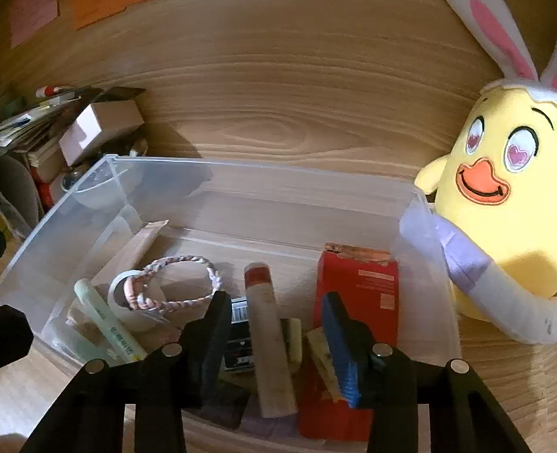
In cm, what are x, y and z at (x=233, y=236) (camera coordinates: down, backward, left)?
(0.9, -23.1, 4.0)

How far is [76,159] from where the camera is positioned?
0.694 feet

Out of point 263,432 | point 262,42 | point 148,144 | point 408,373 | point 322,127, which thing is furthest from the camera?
point 148,144

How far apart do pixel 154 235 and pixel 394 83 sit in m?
0.247

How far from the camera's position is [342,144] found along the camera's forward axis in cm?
24.4

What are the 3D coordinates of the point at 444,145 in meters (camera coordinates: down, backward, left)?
(-0.080, -0.213, -0.161)

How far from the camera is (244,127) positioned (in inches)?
9.93

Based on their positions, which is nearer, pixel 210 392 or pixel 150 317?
pixel 210 392

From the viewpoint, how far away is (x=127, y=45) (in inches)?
7.81

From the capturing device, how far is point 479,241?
0.120 m

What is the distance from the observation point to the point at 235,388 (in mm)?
124

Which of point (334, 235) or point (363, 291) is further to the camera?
point (334, 235)

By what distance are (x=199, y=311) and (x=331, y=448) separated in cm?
12.5

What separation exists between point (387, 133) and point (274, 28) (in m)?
0.140

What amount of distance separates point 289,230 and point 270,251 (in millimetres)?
24

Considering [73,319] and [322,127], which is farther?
[322,127]

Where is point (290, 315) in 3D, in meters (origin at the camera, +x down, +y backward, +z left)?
(0.061, -0.177, -0.009)

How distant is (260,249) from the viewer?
221 millimetres

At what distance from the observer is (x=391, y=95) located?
199 mm

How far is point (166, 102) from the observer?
9.59 inches

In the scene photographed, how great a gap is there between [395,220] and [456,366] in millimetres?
140

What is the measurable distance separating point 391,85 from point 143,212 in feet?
0.842

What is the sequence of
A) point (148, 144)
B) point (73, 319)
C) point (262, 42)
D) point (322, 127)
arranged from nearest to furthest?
point (73, 319) < point (262, 42) < point (322, 127) < point (148, 144)
